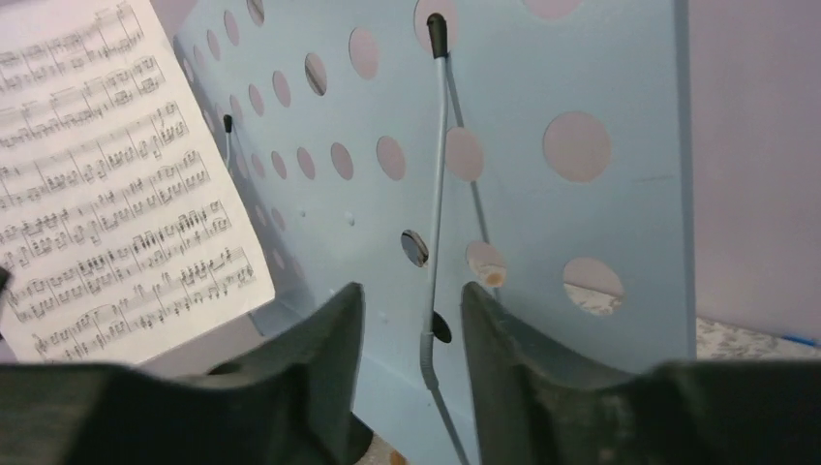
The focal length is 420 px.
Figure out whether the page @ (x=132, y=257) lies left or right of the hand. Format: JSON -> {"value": "left"}
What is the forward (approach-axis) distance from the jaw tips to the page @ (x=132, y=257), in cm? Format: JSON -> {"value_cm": 10.4}
